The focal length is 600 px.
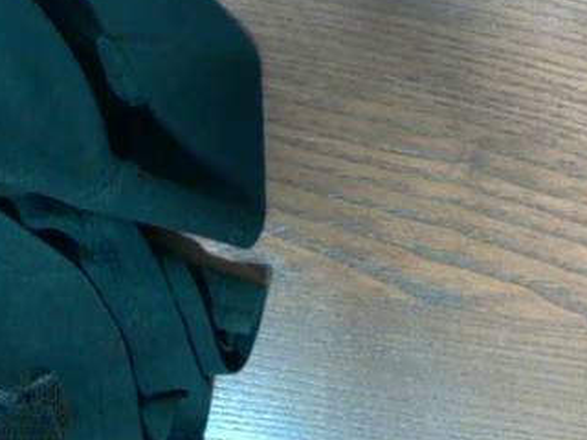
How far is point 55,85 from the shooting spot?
0.236 meters

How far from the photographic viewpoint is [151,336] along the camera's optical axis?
0.827 ft

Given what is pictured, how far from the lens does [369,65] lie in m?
0.295

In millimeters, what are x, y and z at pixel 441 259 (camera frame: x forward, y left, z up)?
(284, -72, -19)

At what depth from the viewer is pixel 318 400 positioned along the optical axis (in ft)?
0.907

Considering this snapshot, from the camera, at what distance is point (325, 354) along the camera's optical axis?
0.914ft

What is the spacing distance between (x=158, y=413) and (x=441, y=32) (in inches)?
8.79

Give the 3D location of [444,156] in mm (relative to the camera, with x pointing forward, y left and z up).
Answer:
(290, -75, 31)

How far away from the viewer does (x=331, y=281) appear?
11.12 inches

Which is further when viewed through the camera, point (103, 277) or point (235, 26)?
point (235, 26)

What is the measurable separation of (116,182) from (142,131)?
39 millimetres

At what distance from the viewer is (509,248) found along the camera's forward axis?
285 mm

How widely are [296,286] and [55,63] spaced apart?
0.139 m

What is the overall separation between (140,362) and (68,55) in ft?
0.415

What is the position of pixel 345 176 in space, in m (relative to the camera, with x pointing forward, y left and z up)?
(0.288, -0.026, 0.021)

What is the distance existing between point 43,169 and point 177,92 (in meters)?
0.072

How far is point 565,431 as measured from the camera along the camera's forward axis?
0.276 meters

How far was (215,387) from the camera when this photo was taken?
27.6 cm

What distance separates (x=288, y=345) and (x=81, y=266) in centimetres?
9.6

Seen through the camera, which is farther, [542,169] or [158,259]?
[542,169]

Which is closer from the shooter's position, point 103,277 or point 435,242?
point 103,277
